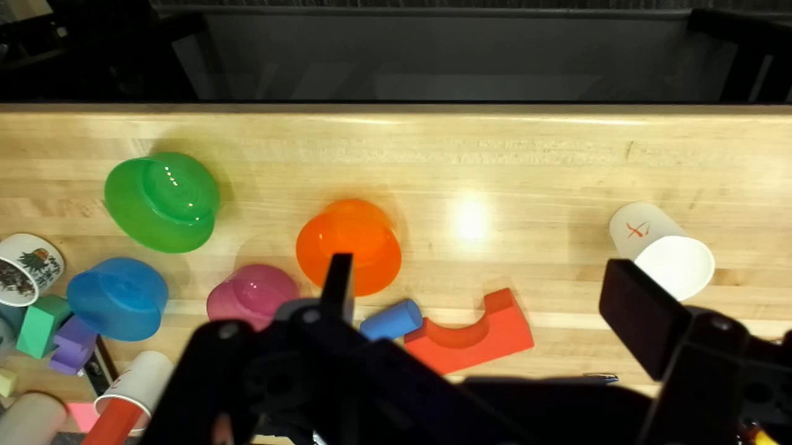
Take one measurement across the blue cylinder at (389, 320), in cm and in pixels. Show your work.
Actual size: about 3.7 cm
Edge pixels: (385, 310), (397, 337)
Apparent size = sqrt((397 - 385)^2 + (337 - 310)^2) = 30 px
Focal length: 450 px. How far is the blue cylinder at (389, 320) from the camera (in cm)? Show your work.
Distance from the camera = focal length * actual size / apparent size = 450 * 3.7 / 30 = 55.5 cm
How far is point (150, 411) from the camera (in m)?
0.614
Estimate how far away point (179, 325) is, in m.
0.642
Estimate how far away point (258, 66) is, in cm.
140.0
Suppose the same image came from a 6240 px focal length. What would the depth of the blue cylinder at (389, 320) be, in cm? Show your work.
Distance from the camera = focal length * actual size / apparent size = 6240 * 3.7 / 30 = 769.6 cm
